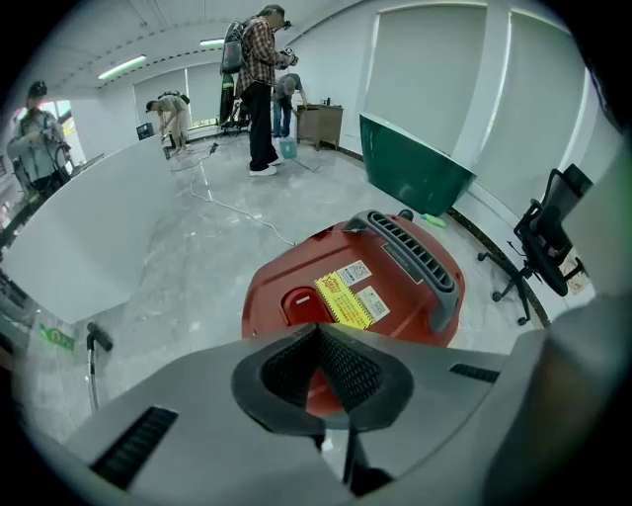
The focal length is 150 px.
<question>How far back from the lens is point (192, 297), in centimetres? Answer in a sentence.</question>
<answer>From where the picture was taken, point (192, 297) is about 51.2 cm away.</answer>
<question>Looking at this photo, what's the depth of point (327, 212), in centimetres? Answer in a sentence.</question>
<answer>The distance between the lens and point (327, 212) is 102.6 cm.</answer>
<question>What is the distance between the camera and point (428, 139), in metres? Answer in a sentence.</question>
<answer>Relative to the camera, point (428, 139) sits at a depth of 1.322 m.</answer>
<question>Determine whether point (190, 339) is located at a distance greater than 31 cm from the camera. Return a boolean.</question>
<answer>true</answer>
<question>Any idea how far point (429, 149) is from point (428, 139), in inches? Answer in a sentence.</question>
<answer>Point (429, 149) and point (428, 139) are 36.7 in apart.</answer>
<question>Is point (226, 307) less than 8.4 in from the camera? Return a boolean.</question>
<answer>false</answer>
